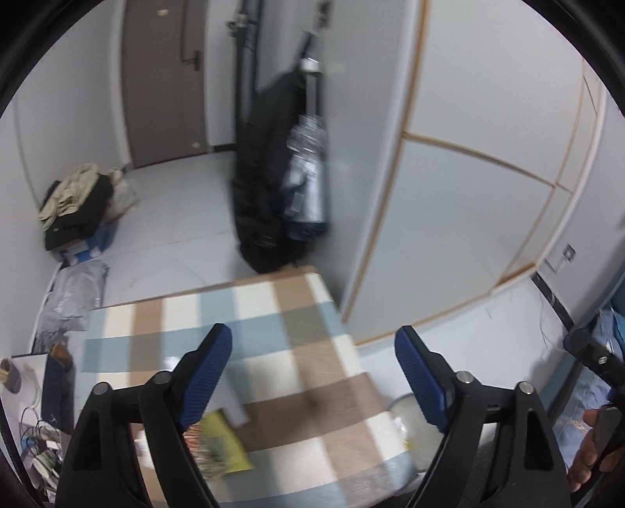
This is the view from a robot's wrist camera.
Estimate the camera's range to the spot at (167, 325). Answer: Its depth is about 319 millimetres.
From the camera's point of view, which is nearer: the spot at (292, 167) or the spot at (108, 286)? Answer: Going with the spot at (292, 167).
Which one is less deep in the scene, the spot at (445, 337) or the spot at (303, 86)? Answer: The nearer one is the spot at (303, 86).
